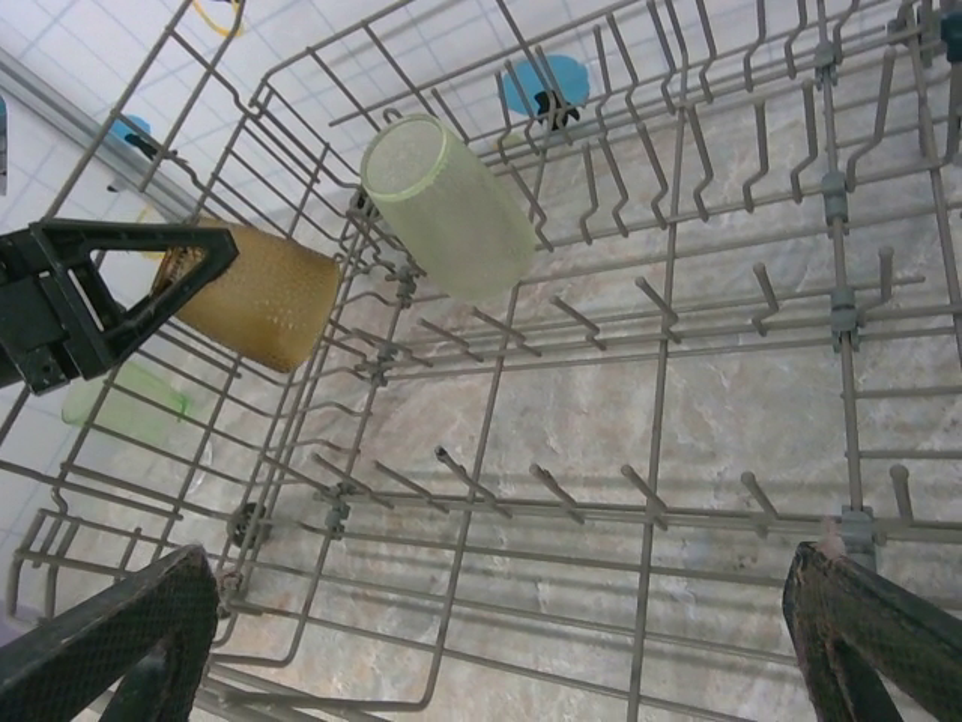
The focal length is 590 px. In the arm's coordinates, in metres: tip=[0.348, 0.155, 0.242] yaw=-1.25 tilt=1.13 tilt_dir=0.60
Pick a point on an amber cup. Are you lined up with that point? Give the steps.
Amber cup: pixel (263, 294)
Spot straight below the gripper: (764, 696)
Error right in the picture ≈ -0.170 m
Error up in the picture ≈ 0.176 m
Picture right, in the arm's axes = (cos(yaw), sin(yaw)) = (cos(-1.25), sin(-1.25)) = (0.315, -0.949)
Picture up, in the arm's axes = (-sin(yaw), cos(yaw)) = (0.949, 0.315)
Move = error right × picture right + error up × picture up = -0.170 × (0.315, -0.949) + 0.176 × (0.949, 0.315) = (0.113, 0.217) m
New position = tip + move = (0.348, 0.155) + (0.113, 0.217) = (0.461, 0.372) m
Length of the move = √(0.113² + 0.217²) = 0.245 m
Lined up (within 0.02 m)? 0.245 ≥ 0.02, so no
